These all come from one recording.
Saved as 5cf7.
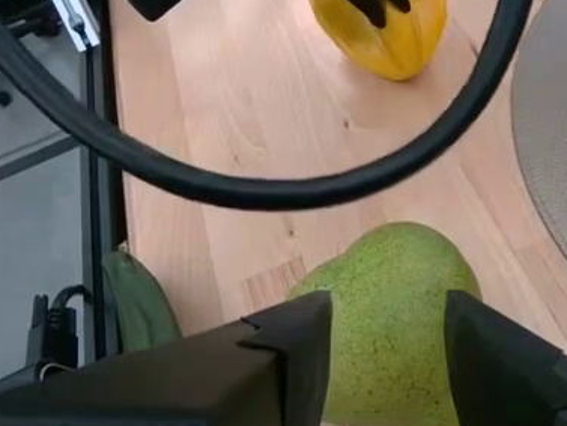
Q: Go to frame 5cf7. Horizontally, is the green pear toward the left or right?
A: right
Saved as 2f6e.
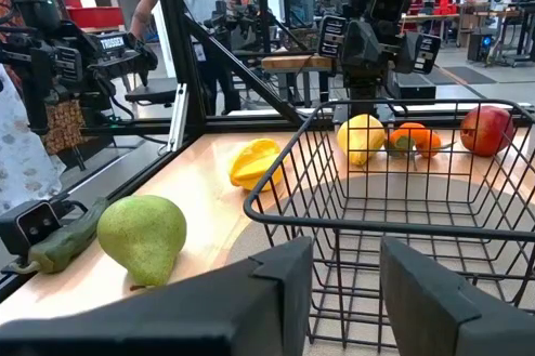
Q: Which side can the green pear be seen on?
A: left
